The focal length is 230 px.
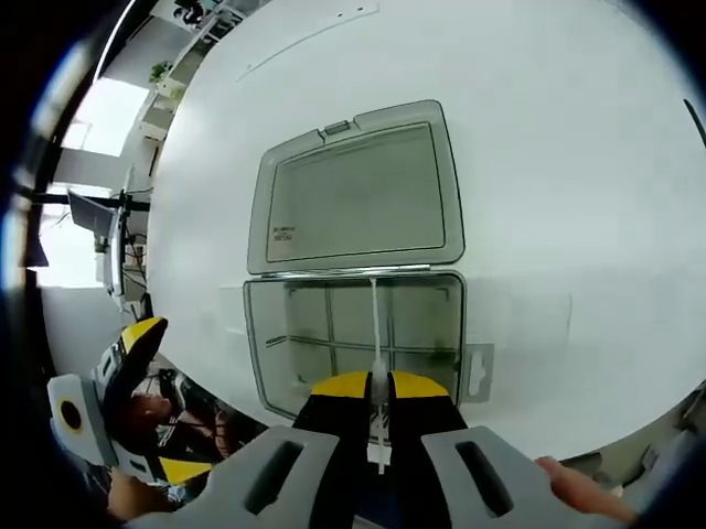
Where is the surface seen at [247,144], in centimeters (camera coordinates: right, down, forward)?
(-16.3, -16.2, 24.2)

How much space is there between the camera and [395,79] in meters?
0.168

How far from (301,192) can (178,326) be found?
0.396 metres

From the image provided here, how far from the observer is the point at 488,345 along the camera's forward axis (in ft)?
0.358

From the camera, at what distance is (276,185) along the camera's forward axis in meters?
0.189

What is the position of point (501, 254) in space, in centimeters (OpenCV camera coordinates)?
(8.9, -1.0, 14.2)

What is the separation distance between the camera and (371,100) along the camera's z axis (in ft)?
0.583

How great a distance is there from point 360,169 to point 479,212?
9.2cm

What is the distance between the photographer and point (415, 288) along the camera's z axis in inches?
6.48

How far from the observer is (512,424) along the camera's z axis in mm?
131

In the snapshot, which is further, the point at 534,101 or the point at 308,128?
the point at 308,128

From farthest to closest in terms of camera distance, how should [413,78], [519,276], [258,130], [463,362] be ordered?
1. [258,130]
2. [413,78]
3. [519,276]
4. [463,362]

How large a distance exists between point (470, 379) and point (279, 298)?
0.173 m

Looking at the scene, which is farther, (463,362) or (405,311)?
(405,311)

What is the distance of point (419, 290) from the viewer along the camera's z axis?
0.163m

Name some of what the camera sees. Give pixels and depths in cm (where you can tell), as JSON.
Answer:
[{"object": "open box", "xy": [353, 336], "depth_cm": 18.3}, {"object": "divider", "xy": [376, 331]}, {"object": "counter", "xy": [552, 165], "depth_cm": 12.3}]

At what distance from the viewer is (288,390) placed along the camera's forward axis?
0.632 feet

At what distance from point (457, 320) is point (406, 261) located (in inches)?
2.28
